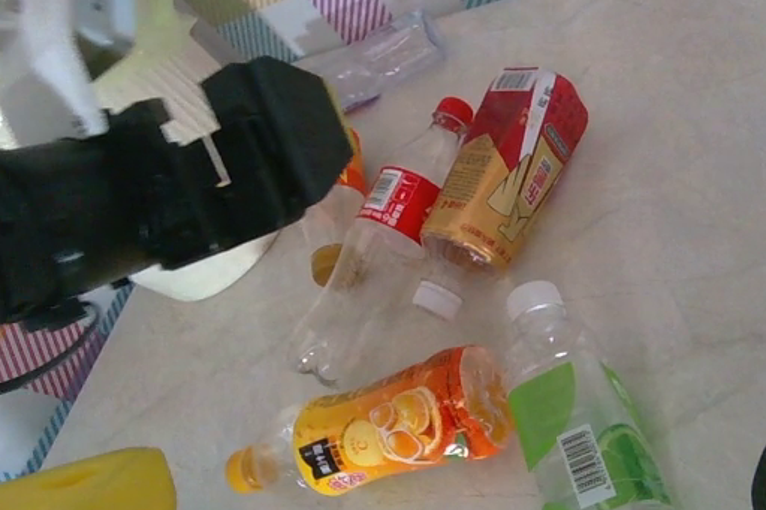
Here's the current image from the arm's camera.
If the green-label bottle at (x=588, y=446) were spun around to face directly toward the orange bottle at (x=386, y=431), which side of the picture would it be facing, right or left? Left.
As a shutter curtain closes across the frame starting from the left, which is hidden last, the green-label bottle at (x=588, y=446) or the orange bottle at (x=386, y=431)? The green-label bottle.
